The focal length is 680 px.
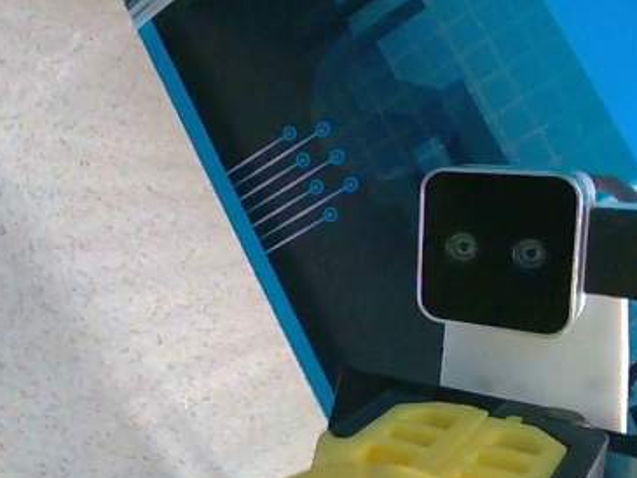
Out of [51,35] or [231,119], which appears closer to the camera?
[51,35]

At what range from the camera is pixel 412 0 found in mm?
751

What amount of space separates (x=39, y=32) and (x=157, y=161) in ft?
0.532

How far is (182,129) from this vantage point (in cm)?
79.2

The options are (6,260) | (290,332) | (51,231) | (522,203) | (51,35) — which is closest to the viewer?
(522,203)

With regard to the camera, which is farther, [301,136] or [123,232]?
[301,136]

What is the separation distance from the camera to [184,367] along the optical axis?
585mm

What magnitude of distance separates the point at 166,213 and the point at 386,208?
24.5cm

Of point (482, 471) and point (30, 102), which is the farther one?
point (30, 102)

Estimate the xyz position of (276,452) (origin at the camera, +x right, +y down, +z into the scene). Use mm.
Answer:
(-38, 199, 632)

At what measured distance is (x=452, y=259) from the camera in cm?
17.8

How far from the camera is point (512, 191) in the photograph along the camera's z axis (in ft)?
0.555

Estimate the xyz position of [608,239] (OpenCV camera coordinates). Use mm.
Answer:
(71, 0, 162)

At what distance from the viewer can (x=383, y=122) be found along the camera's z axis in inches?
30.28

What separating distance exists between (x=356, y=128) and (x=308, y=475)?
2.352ft

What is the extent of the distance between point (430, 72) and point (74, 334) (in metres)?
0.463

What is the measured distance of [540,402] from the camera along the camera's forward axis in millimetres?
176

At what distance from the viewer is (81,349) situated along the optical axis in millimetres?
497

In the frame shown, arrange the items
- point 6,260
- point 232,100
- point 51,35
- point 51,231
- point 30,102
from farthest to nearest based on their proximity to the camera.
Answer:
point 232,100
point 51,35
point 30,102
point 51,231
point 6,260

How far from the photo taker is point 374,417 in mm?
153

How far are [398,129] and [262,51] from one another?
20.1 cm

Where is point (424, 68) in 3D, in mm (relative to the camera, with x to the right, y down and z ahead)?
(118, -188, 748)

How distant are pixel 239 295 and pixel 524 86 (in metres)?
0.370
